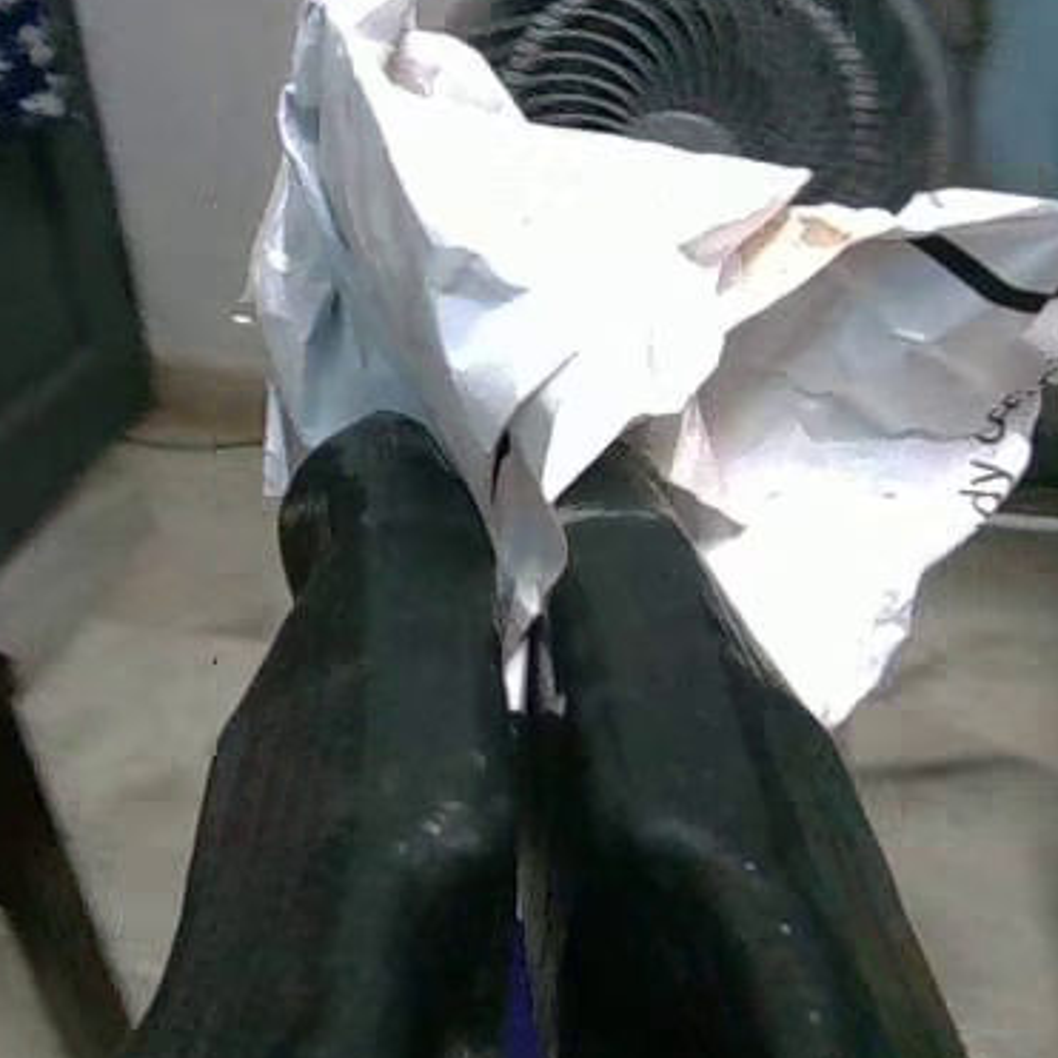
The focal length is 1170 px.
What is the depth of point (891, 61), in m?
0.53
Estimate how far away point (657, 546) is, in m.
0.07
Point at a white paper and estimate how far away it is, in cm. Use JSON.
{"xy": [497, 278], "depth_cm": 7.3}
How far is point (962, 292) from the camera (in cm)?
9.4
